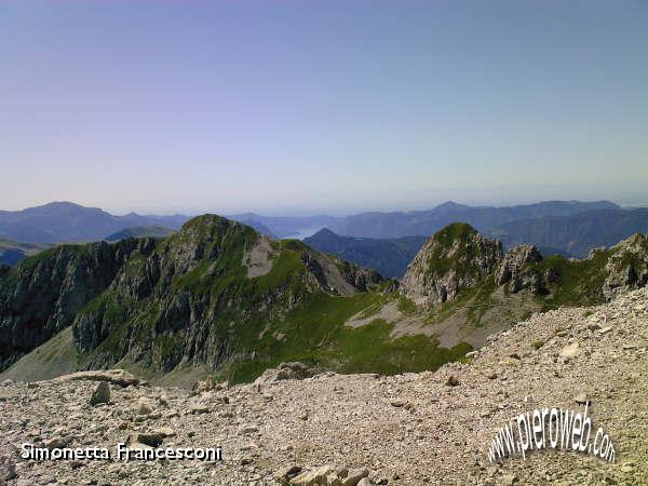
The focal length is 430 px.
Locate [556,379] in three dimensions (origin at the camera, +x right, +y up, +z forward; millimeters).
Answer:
(9401, -5519, 17547)

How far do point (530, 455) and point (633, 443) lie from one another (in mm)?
2761

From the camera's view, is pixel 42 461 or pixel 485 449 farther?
pixel 42 461

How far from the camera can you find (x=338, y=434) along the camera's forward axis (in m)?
17.8

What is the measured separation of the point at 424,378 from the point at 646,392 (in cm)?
1139

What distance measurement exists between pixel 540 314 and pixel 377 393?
14.0 m

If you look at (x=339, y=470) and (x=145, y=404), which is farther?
(x=145, y=404)

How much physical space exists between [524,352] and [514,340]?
3.87 m

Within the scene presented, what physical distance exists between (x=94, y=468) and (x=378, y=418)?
446 inches

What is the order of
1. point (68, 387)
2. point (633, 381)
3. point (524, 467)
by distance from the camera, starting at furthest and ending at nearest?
point (68, 387) > point (633, 381) > point (524, 467)

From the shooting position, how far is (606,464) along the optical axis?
12000 millimetres

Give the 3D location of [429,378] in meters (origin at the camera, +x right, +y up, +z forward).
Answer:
(5.79, -7.46, 23.91)

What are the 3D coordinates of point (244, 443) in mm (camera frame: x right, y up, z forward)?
(-3272, -8258, 17906)

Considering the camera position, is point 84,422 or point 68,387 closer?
point 84,422

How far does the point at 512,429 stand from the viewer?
48.7ft

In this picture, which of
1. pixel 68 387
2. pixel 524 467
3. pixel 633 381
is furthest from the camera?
pixel 68 387

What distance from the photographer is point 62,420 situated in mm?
21547

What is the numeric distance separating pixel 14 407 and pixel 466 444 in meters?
24.1

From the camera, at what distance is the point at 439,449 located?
49.0 feet

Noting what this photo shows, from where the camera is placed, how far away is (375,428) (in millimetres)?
17703

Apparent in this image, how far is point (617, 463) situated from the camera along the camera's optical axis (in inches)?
469

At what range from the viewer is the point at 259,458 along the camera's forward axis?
16.4 meters

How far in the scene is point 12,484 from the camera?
51.4 feet
